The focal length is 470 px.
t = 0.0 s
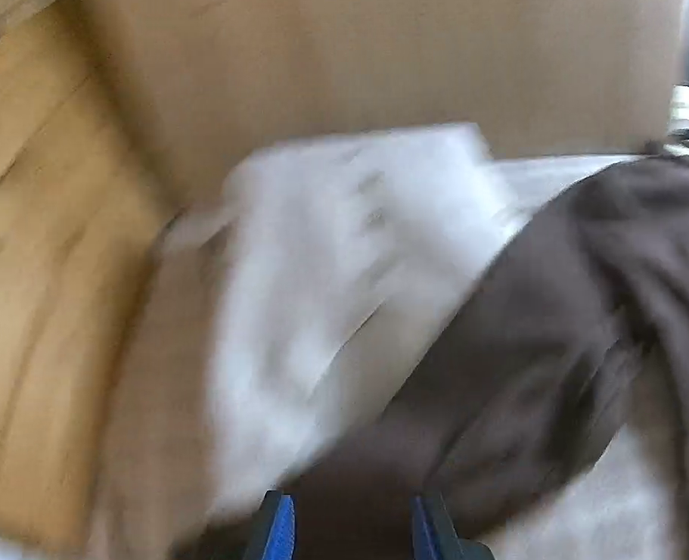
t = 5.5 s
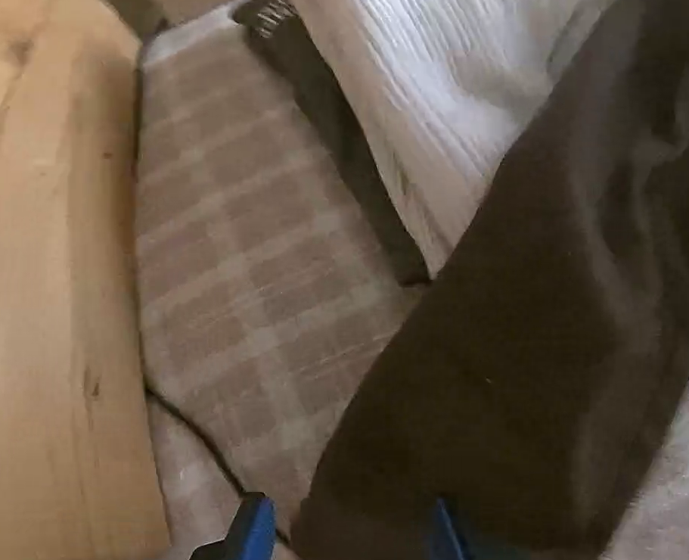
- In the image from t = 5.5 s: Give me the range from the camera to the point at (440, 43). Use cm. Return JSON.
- {"value_cm": 14.8}
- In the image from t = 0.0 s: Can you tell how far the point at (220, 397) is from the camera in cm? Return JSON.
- {"value_cm": 26.4}
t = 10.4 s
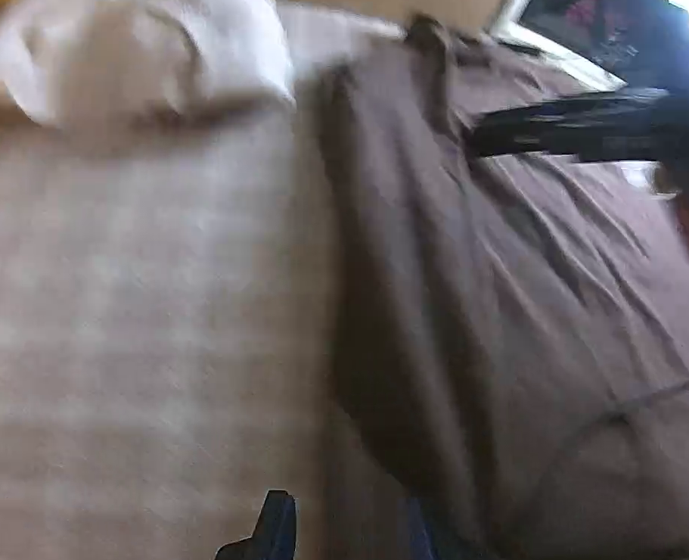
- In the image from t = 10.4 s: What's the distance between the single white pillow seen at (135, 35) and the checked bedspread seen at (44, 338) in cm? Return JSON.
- {"value_cm": 22.9}
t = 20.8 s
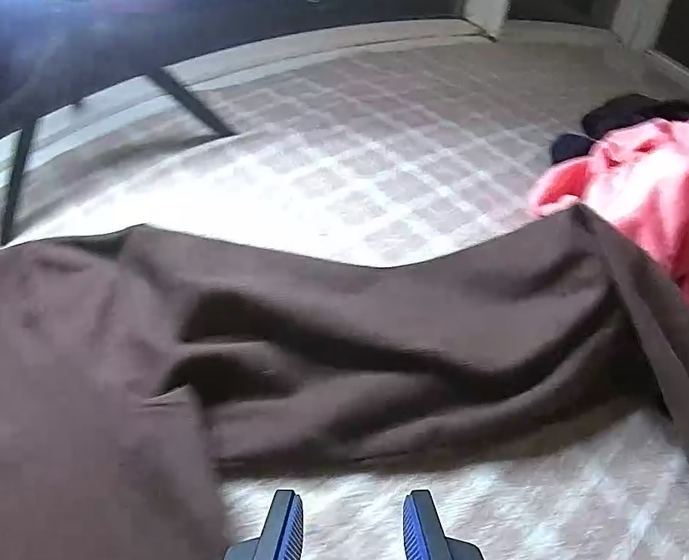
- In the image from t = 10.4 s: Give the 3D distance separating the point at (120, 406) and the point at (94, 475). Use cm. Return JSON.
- {"value_cm": 3.4}
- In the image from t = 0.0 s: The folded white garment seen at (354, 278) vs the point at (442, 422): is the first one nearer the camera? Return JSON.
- {"value": false}
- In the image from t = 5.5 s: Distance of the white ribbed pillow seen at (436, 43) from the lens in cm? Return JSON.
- {"value_cm": 14.8}
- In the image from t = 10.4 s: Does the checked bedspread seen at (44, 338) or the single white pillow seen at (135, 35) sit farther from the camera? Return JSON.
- {"value": "single white pillow"}
